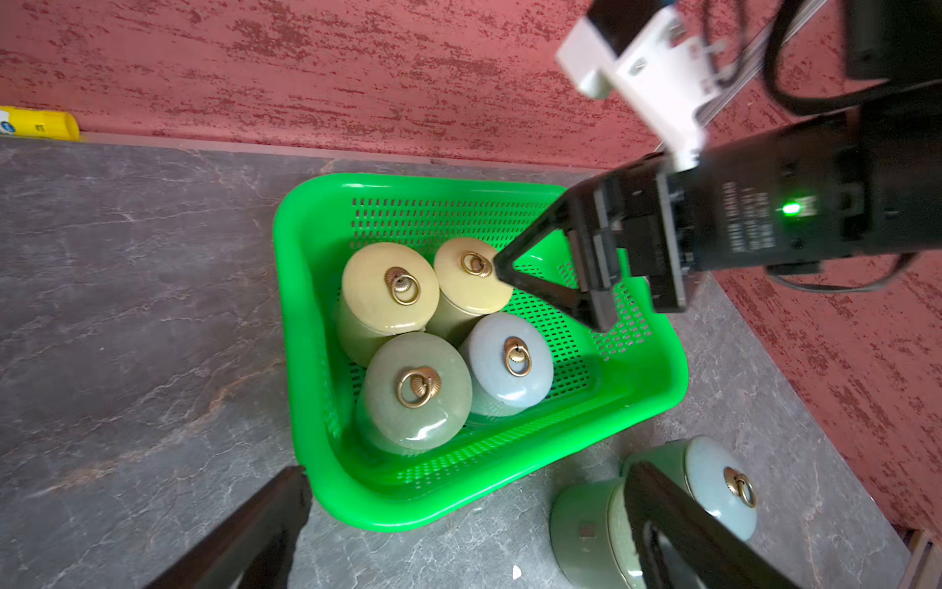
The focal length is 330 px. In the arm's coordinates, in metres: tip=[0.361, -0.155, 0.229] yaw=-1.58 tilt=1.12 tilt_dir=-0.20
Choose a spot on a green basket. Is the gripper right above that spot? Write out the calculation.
Green basket: pixel (619, 381)
Spot straight below the gripper: (389, 509)
Gap right in the image ≈ 0.261 m
Gap up in the image ≈ 0.127 m
Image right, in the arm's axes = (cos(yaw), sin(yaw)) = (cos(-1.58), sin(-1.58)) = (-0.009, -1.000)
Image up, in the arm's axes = (-sin(yaw), cos(yaw)) = (1.000, -0.009)
Move = gap right × image right + gap up × image up = 0.261 × (-0.009, -1.000) + 0.127 × (1.000, -0.009) = (0.125, -0.262) m
Target = tip + move = (0.361, -0.155) + (0.125, -0.262) = (0.486, -0.417) m
Distance to move = √(0.125² + (-0.262)²) = 0.290 m
Lined up (within 0.02 m)? 0.290 ≥ 0.02, so no
